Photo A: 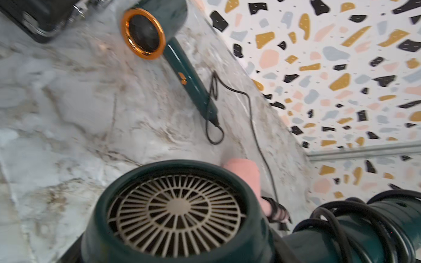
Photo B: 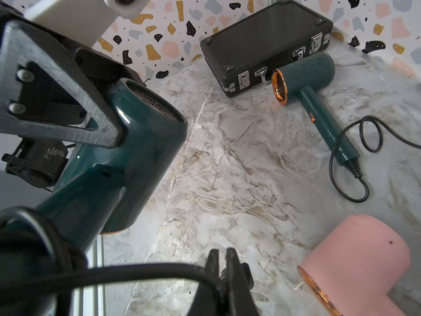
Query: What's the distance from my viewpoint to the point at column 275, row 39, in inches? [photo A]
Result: About 21.4 inches
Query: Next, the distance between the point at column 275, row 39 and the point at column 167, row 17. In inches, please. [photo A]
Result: About 13.4 inches
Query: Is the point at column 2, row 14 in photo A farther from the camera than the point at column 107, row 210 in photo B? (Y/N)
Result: Y
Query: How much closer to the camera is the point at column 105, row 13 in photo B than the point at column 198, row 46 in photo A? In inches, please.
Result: 11.6 inches
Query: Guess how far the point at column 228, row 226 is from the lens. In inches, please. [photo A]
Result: About 2.9 inches
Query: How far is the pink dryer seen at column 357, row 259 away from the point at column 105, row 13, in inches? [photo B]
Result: About 13.5 inches
